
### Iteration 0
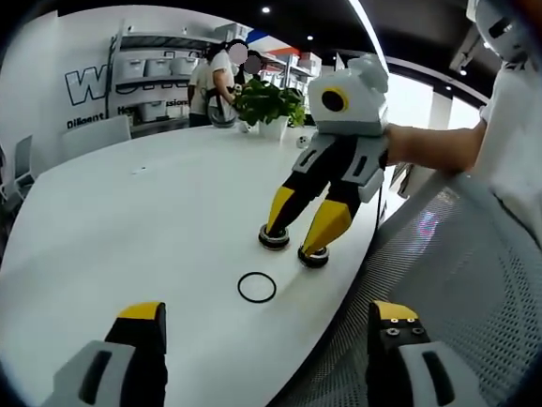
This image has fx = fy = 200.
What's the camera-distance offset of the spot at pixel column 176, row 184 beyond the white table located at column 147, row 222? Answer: It's 13.2 cm deeper.

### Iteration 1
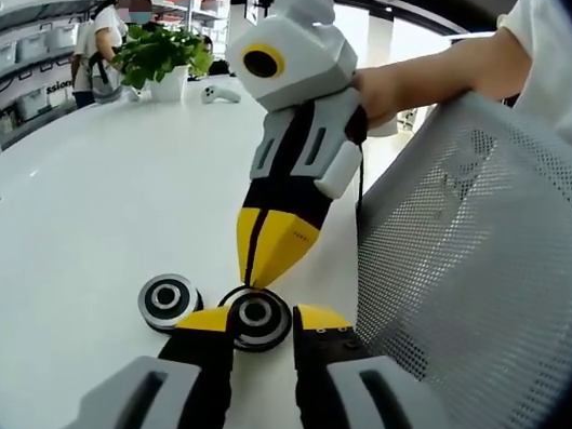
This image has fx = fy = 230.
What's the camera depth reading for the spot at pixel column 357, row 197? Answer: The depth is 28.4 cm.
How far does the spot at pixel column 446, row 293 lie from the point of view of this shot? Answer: Roughly 14.1 cm.
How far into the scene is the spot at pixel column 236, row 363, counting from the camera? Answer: Estimated at 11.8 cm.
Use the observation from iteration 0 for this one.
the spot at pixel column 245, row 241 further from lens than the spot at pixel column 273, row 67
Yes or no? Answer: no
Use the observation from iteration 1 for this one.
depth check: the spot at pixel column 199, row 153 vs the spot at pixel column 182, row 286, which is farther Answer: The spot at pixel column 199, row 153 is further away.
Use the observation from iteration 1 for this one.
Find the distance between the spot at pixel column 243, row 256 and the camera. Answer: Somewhere near 13.5 cm.
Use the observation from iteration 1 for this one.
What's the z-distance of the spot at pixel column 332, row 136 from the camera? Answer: Roughly 12.2 cm.
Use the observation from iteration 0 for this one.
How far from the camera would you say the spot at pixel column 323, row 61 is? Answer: Around 468.6 cm.
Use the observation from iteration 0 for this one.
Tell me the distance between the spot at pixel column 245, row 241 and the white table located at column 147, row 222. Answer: Looks like 17.3 cm.
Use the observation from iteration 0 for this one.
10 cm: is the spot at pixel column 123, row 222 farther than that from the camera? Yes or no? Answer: yes
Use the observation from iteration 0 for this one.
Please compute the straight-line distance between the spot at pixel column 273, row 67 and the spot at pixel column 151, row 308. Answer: Roughly 433.6 cm in a straight line.
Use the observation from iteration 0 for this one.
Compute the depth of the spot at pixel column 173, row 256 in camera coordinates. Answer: It's roughly 23.4 cm from the lens.
